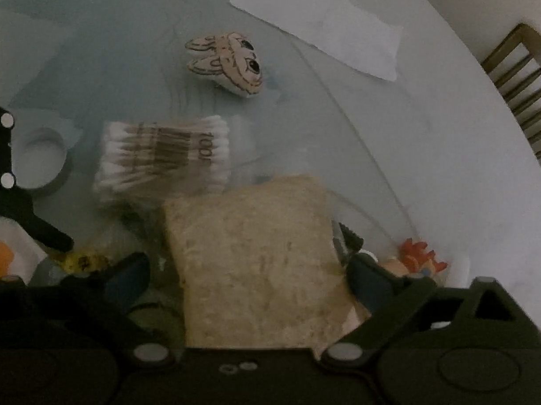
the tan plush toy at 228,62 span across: 52mm.
